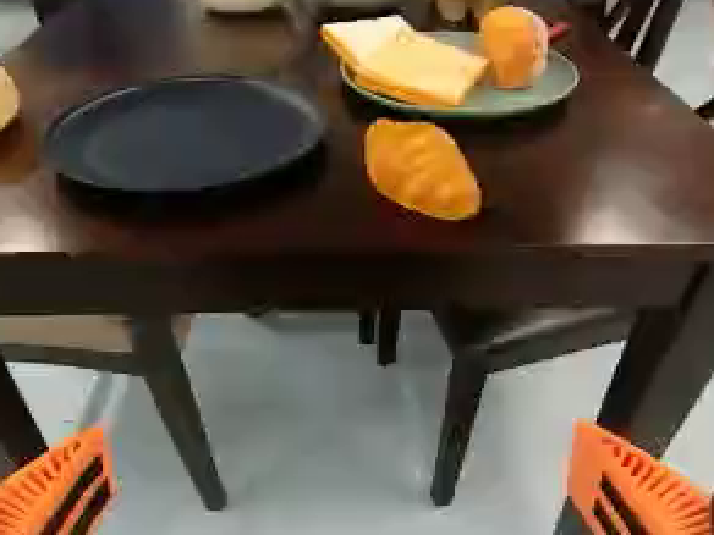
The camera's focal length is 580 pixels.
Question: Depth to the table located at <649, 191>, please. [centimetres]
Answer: ~47.2 cm.

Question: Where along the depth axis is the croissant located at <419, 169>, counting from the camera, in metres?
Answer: ~0.433 m.

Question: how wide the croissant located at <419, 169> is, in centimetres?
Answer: ~8.9 cm.

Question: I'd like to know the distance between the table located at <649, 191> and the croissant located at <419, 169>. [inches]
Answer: ~7.7 in.

